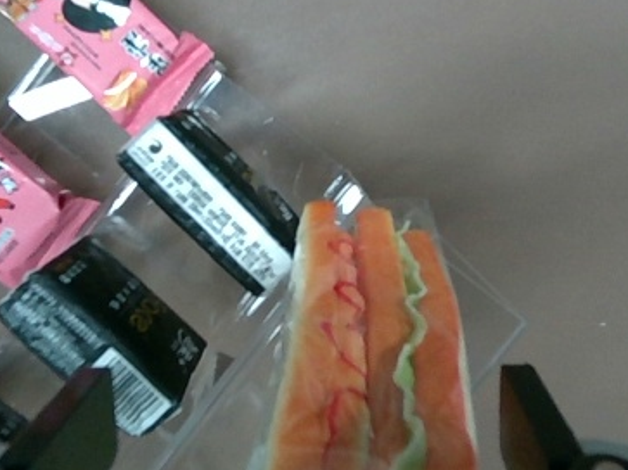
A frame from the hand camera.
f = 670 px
If a portrait-mode effect kept the foreground crisp and blurred the background, which of the long striped sandwich or the small black packet at (80, 311) would end up sharper? Return JSON.
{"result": "the long striped sandwich"}

When painting this scene from back to front, would the long striped sandwich be painted before the small black packet at (80, 311)? Return JSON.
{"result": "no"}

Which side of the long striped sandwich, right or left from the camera's view, is farther from the small black packet at (80, 311) for a hand to reach in? Return JSON.
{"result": "right"}

Imagine showing someone this image flipped left-to-right; which object would they see farther left, the long striped sandwich or the small black packet at (80, 311)? Return JSON.
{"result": "the long striped sandwich"}

